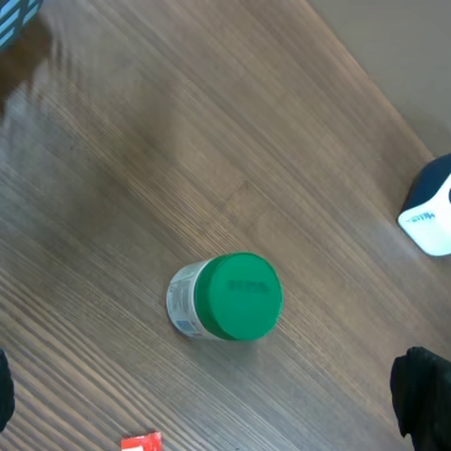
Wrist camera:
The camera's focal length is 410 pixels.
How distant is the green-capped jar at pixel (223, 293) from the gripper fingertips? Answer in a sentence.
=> The gap is 20 centimeters.
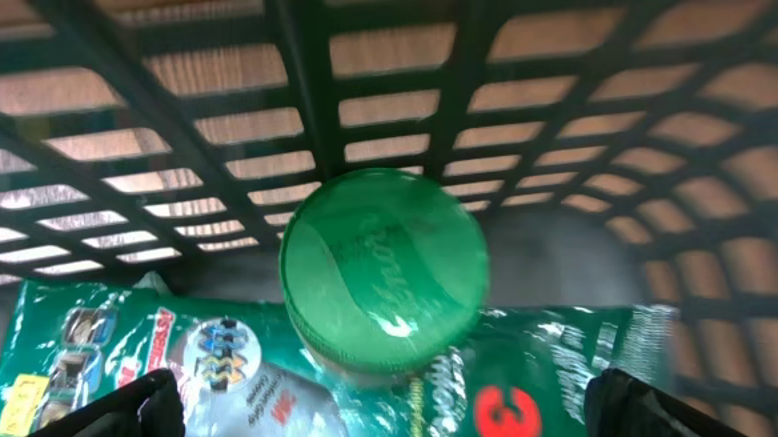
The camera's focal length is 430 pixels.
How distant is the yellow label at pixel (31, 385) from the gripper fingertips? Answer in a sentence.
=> The gap is 16 centimeters.
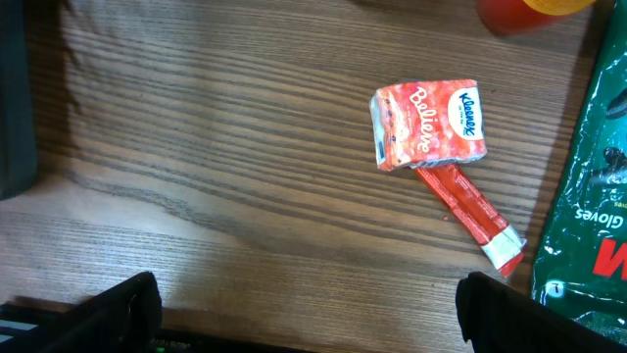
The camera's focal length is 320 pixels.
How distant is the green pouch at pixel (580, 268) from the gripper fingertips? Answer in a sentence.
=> The gap is 26 centimeters.
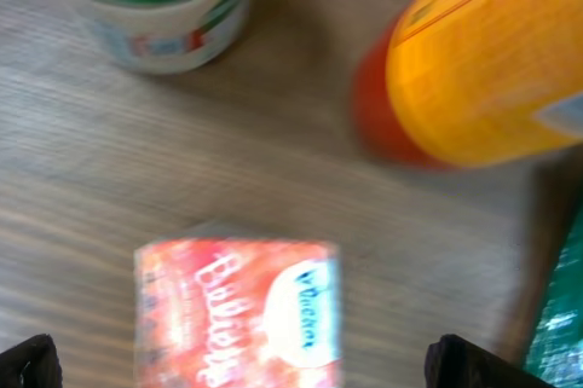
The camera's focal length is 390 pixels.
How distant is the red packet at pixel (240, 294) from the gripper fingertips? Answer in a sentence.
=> The gap is 4 centimeters.
